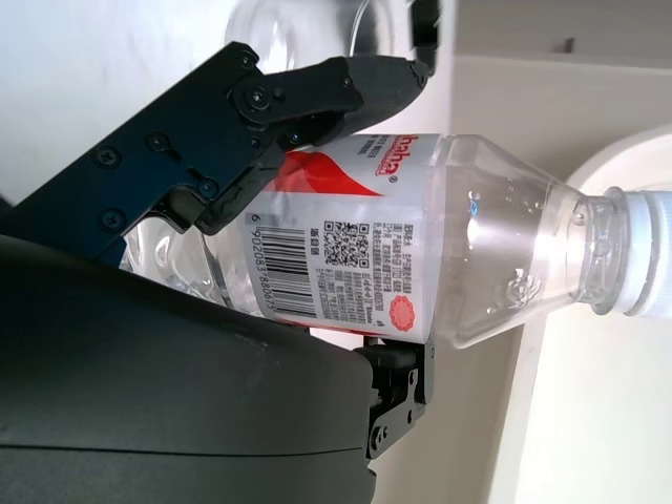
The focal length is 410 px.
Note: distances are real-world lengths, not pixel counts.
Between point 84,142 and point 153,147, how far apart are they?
13.8 centimetres

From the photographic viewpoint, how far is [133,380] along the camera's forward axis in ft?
0.177

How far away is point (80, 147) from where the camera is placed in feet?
0.589

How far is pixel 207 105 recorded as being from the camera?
0.258 feet

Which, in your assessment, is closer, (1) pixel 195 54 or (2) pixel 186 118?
(2) pixel 186 118

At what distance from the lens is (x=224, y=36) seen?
0.233 meters

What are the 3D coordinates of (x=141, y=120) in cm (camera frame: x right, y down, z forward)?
(-3.6, -2.3, 7.2)

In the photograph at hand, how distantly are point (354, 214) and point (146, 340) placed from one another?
5.7 cm

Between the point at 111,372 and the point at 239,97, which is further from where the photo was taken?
the point at 239,97

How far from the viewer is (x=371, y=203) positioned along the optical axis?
0.323ft

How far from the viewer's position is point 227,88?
81 millimetres

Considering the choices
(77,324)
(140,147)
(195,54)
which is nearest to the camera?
(77,324)

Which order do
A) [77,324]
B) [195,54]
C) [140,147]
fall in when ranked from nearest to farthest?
[77,324] < [140,147] < [195,54]

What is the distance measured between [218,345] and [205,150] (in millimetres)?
37

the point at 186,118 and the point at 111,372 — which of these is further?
the point at 186,118

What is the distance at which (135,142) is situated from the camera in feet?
0.233

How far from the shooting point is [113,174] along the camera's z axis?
0.068 m

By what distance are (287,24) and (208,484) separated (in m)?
0.283

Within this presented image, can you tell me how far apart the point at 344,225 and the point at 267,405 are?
1.83 inches

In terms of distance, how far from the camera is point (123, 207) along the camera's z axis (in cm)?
6.8

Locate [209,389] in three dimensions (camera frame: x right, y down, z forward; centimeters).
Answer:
(-2.0, 2.1, 6.2)

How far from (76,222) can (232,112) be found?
3.5 centimetres

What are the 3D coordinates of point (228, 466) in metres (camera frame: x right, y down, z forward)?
(-0.018, 0.034, 0.065)
